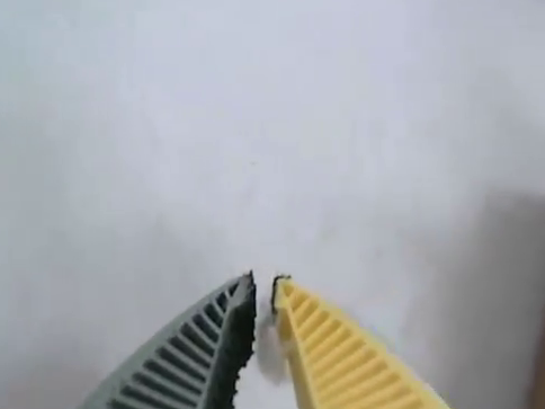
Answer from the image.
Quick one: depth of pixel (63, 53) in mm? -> roughly 233 millimetres
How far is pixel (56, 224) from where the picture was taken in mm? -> roughly 189 millimetres
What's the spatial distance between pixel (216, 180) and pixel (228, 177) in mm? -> roughly 5 millimetres
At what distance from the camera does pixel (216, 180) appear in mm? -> roughly 203 millimetres
